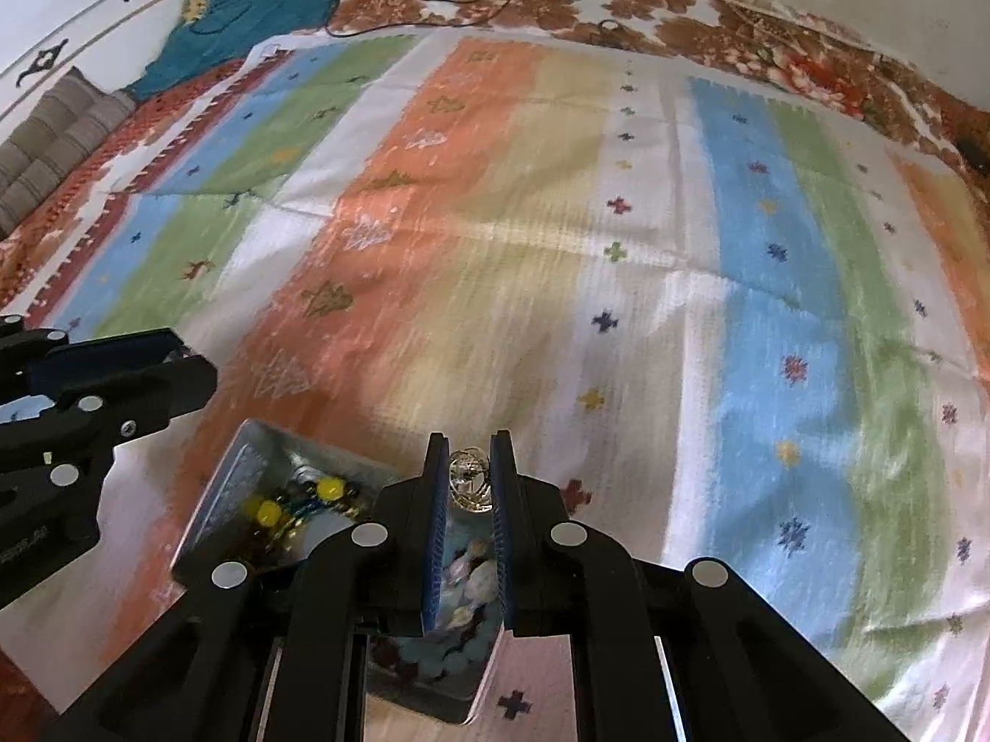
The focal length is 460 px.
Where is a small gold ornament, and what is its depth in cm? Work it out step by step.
Pixel: (470, 474)
Opposite edges: (467, 448), (471, 512)
Size in the image = √((471 − 467)² + (512 − 448)²) = 64 px
Physical size ≈ 1.8 cm
Depth = focal length × physical size ÷ size in the image = 460 × 1.8 ÷ 64 = 12.9 cm
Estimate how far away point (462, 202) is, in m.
0.353
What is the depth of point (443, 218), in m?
0.345
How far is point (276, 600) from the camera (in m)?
0.064
